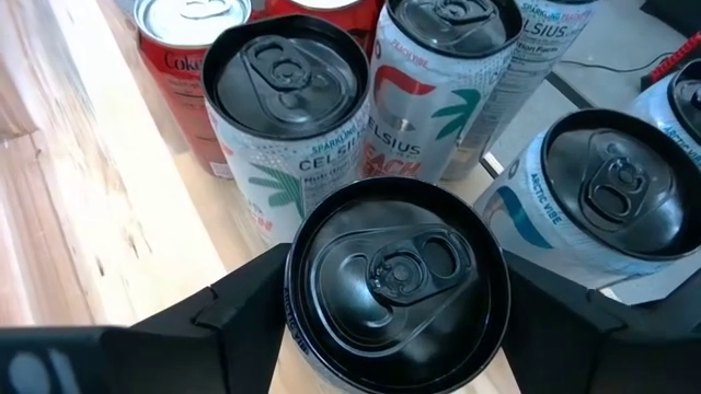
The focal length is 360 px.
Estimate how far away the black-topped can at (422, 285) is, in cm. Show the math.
Physical size ≈ 5.5 cm
Opposite edges: (285, 283), (508, 287)
Apparent size = √((508 - 285)² + (287 - 283)²) = 223 px
Distance from the camera = focal length × physical size / apparent size = 360 × 5.5 / 223 = 8.9 cm
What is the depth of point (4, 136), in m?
0.318
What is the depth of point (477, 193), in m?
0.286
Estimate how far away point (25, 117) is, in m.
0.329
